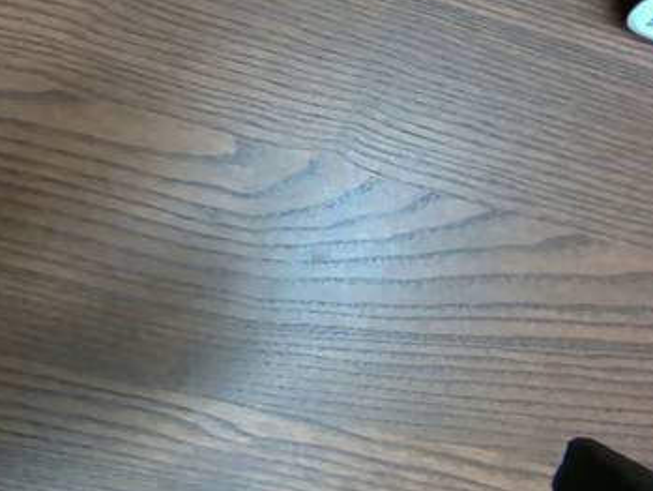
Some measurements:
Q1. Report the depth value at the spot at pixel (x=133, y=53). In millimetres, please. Number only.
A1. 268

Q2. Could you estimate how far the spot at pixel (x=320, y=405) is from the camera? In millimetres, please. Number only.
A2. 294

Q3. Going by depth from the camera, is the spot at pixel (x=90, y=148) the nearer one relative to the spot at pixel (x=444, y=240)? Yes or no?
A3. Yes

Q4. Work out how much farther the spot at pixel (x=532, y=178) lies from the camera than the spot at pixel (x=126, y=55) does. In millimetres, please. Number only.
A4. 48

Q5. Please report the distance between the lens and the spot at pixel (x=264, y=433). In millimetres, please. Number only.
A5. 288

Q6. How much distance lies between the spot at pixel (x=133, y=53) and the spot at pixel (x=532, y=178), point to point? In millimetres, please. Number only.
A6. 202

Q7. how far the spot at pixel (x=264, y=433) from the spot at pixel (x=320, y=405)
In millimetres, please. Number only.
A7. 30

